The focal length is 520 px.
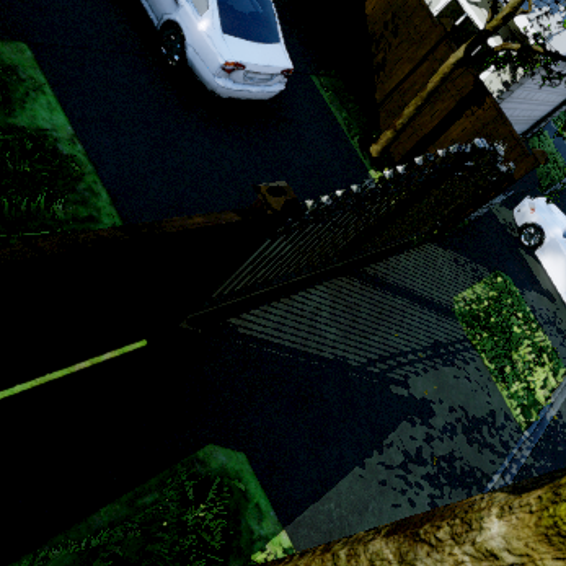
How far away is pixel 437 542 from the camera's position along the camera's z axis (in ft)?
7.37

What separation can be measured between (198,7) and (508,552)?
25.3 ft

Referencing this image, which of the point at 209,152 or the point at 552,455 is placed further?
the point at 552,455

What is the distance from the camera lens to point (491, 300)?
410 inches

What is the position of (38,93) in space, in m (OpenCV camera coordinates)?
(-2.83, -2.24, 6.54)

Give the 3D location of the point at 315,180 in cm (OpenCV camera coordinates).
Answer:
(60, -177, 892)

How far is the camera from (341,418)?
6.81 m

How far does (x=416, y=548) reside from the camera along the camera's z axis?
2338 mm

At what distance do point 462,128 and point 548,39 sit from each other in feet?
6.81

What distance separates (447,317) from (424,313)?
0.66m

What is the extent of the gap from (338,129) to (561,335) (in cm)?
729

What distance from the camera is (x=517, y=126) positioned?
1450 centimetres

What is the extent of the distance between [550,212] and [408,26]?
20.0 ft

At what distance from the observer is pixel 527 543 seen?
187 cm

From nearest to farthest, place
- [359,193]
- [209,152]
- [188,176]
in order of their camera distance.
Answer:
[359,193], [188,176], [209,152]

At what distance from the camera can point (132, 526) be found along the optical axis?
15.5 ft

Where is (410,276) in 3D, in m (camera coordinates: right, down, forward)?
(2.35, -0.12, 9.28)

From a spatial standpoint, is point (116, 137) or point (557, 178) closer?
point (116, 137)

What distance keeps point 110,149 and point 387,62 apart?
20.6 feet

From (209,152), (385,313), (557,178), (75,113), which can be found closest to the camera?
(75,113)

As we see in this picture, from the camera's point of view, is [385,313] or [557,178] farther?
[557,178]

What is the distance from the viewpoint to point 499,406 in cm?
903

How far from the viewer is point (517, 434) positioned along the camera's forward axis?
29.5 ft
